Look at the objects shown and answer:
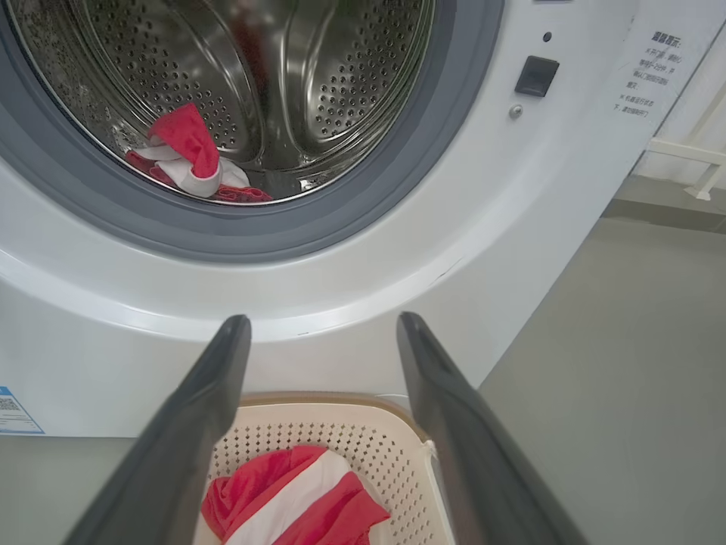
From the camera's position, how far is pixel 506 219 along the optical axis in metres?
0.28

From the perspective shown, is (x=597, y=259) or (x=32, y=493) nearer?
(x=32, y=493)

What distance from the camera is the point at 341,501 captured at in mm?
362

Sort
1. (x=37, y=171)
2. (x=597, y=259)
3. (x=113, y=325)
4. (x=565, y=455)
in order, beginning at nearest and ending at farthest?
(x=37, y=171), (x=113, y=325), (x=565, y=455), (x=597, y=259)

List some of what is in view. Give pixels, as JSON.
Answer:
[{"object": "steel drum", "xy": [323, 83]}]

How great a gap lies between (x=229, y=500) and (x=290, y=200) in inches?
11.63

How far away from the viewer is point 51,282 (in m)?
0.25

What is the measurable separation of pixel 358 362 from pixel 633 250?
3.041 ft

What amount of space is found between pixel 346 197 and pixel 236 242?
3.51 inches

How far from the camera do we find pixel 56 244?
23.9 centimetres

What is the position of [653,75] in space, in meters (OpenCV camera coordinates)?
(0.168, -0.114, 0.221)

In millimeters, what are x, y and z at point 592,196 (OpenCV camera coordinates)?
(160, -53, 272)

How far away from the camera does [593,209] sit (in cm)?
28.0

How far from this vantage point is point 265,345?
32.7 cm

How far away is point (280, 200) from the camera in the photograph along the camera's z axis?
29.9 centimetres

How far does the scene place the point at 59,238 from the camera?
9.33 inches

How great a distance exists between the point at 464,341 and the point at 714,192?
54.36 inches

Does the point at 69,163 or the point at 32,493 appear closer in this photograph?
the point at 69,163
